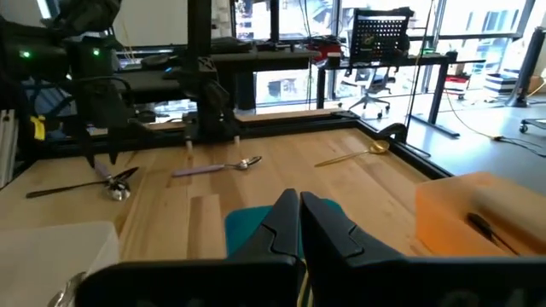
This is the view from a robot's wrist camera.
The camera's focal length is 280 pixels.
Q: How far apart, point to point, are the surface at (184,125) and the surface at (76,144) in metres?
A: ~0.232 m
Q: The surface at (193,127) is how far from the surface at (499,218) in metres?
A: ~0.600 m
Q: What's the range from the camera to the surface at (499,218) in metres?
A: ~0.363 m
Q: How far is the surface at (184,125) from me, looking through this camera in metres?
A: ~0.691 m
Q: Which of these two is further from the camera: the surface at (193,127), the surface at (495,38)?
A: the surface at (495,38)
